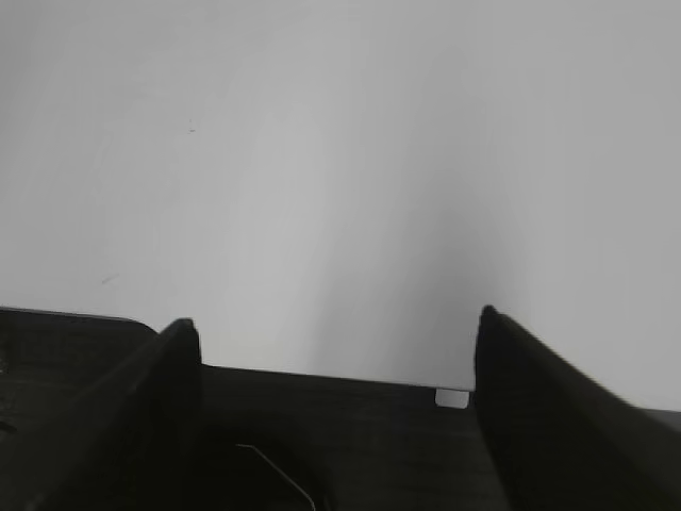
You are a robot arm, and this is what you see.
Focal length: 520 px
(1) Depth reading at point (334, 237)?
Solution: It's roughly 35.6 cm from the lens.
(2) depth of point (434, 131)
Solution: Looks like 38.1 cm.
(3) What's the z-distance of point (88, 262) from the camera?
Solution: About 35.2 cm.
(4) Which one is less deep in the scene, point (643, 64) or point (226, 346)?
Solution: Looks like point (226, 346).
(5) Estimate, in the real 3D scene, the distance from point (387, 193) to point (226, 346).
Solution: Somewhere around 15.0 cm.
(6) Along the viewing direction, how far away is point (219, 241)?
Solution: The depth is 35.6 cm.
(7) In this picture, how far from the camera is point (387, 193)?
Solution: Its depth is about 36.6 cm.
